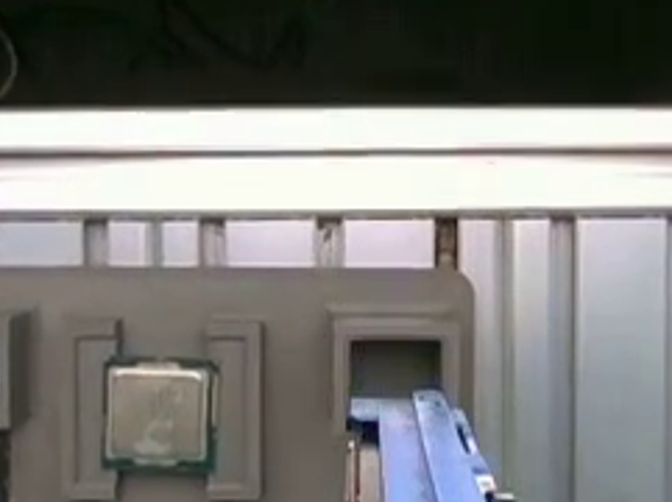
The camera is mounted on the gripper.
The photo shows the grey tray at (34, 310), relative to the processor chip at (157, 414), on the left.
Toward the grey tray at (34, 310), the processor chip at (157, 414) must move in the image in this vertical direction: up.
